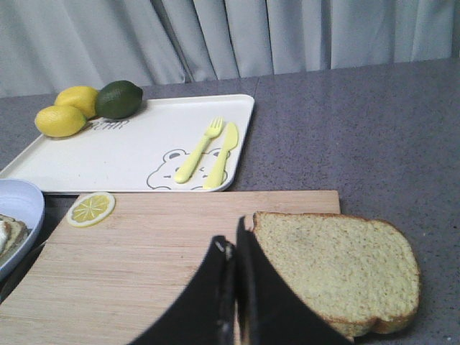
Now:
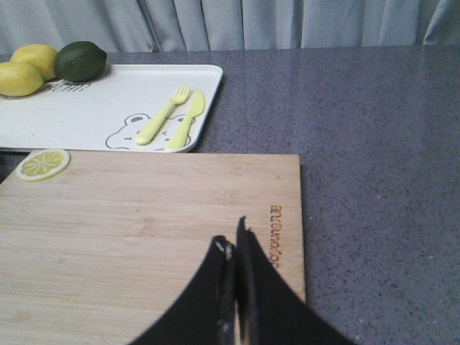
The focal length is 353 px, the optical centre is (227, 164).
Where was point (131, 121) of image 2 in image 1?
[169, 157]
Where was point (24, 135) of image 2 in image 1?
[72, 178]
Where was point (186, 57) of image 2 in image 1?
[217, 86]
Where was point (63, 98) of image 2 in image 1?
[105, 137]
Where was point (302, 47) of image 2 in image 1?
[333, 67]
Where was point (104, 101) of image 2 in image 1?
[142, 138]
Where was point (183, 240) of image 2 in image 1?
hidden
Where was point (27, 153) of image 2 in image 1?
[75, 196]
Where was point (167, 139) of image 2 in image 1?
[204, 176]
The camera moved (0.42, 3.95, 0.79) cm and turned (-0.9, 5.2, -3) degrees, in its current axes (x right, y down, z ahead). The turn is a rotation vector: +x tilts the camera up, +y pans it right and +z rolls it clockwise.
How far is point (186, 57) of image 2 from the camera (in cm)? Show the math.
Same point in image 1: (217, 86)
Lens distortion: small
With the camera's turn undone = (217, 86) rotated by (0.9, -5.2, 3) degrees = (189, 78)
Shift in y = 78 − 57 = 21 px
Pixels from centre = 78 − 164 = -86 px
Depth = (focal length × move down − pixels from centre × move ahead) / shift = (353 × 3.95 − (-86) × 0.79) / 21 = (1394.35 − (-67.94)) / 21 = 1462.29 / 21 = 69.6 cm
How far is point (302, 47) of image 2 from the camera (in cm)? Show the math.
Same point in image 1: (333, 67)
Lens distortion: small
With the camera's turn undone = (333, 67) rotated by (0.9, -5.2, 3) degrees = (304, 68)
Shift in y = 68 − 47 = 21 px
Pixels from centre = 68 − 164 = -96 px
Depth = (focal length × move down − pixels from centre × move ahead) / shift = (353 × 3.95 − (-96) × 0.79) / 21 = (1394.35 − (-75.84)) / 21 = 1470.19 / 21 = 70.0 cm
